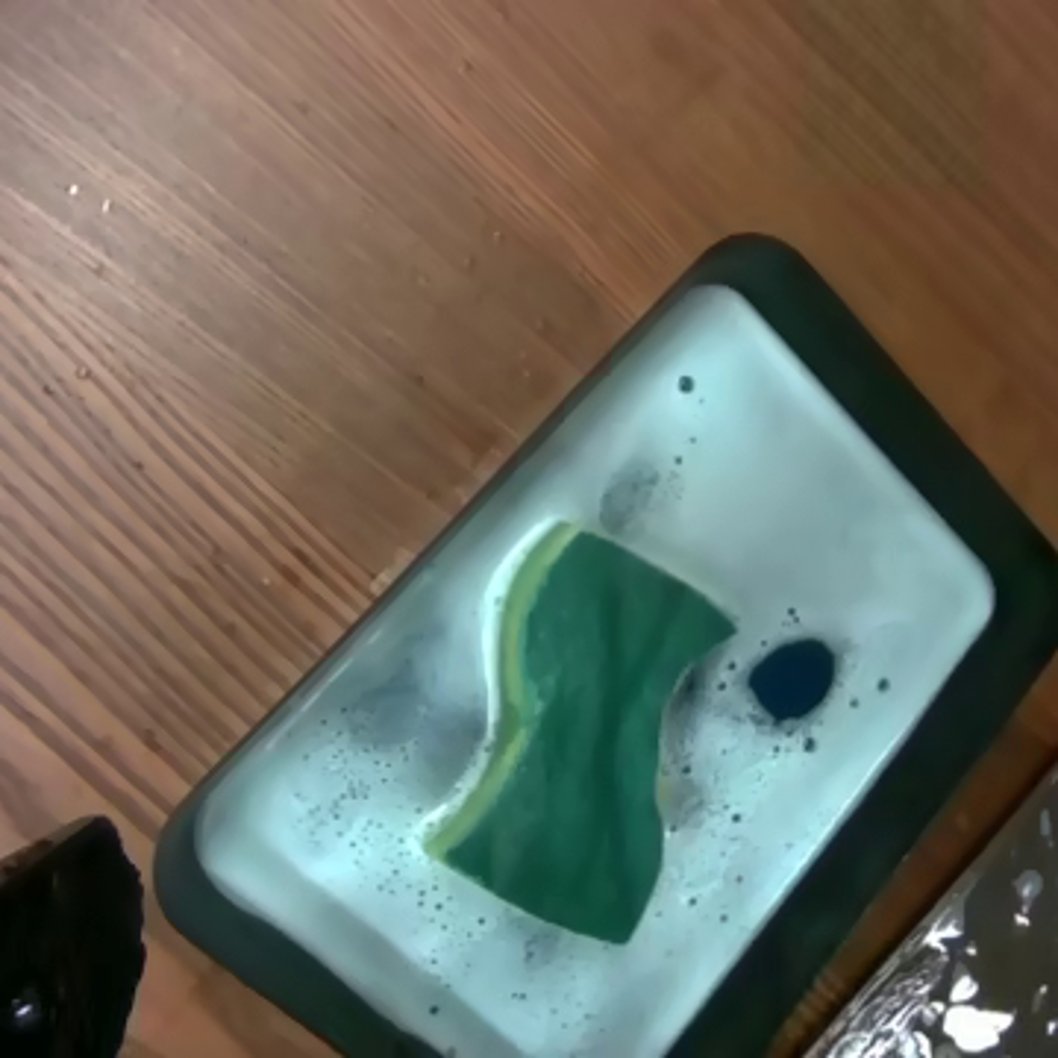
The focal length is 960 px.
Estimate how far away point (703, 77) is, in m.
0.345
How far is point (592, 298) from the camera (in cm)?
32.9
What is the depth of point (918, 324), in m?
0.369
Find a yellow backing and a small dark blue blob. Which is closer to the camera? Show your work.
Yellow backing: pixel (515, 653), depth ≈ 29.3 cm
Small dark blue blob: pixel (789, 683), depth ≈ 34.0 cm
Compare the depths: 29.3 < 34.0
Answer: yellow backing
